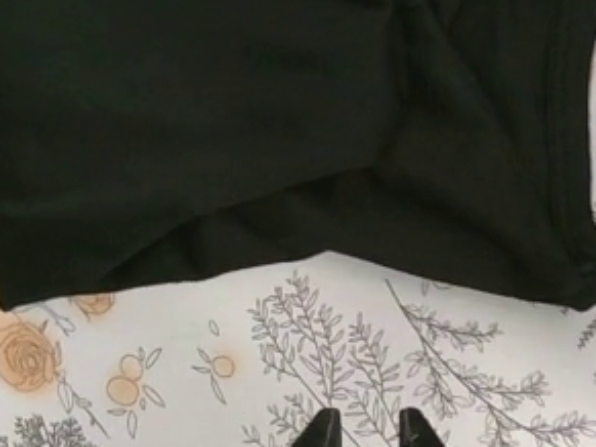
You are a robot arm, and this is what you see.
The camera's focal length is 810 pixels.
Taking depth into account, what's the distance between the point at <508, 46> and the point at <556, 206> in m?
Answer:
about 0.053 m
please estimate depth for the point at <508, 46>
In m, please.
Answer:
about 0.261 m
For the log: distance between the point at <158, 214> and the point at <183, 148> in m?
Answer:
about 0.026 m
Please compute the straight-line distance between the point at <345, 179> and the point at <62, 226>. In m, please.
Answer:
about 0.101 m
